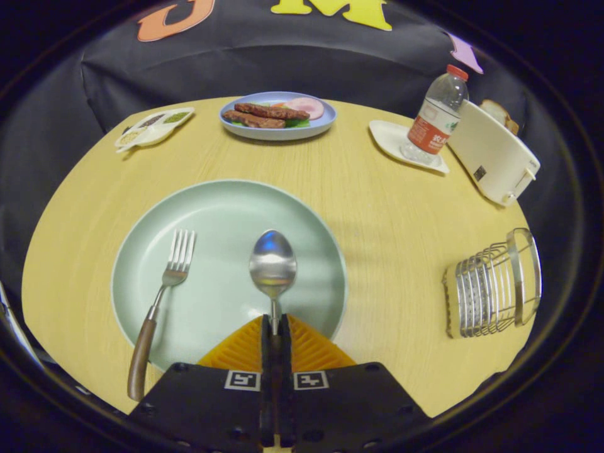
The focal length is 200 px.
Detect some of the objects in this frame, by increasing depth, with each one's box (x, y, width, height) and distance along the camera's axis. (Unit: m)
- light green plate: [111, 180, 236, 191], 0.162 m
- fork with brown handle: [128, 229, 68, 172], 0.176 m
- blue oval plate: [219, 91, 118, 50], 0.256 m
- brown sausage: [235, 103, 75, 17], 0.275 m
- brown sausage: [223, 110, 62, 18], 0.275 m
- white divided sauce dish: [115, 107, 79, 46], 0.325 m
- pink ham slice: [284, 97, 40, 23], 0.328 m

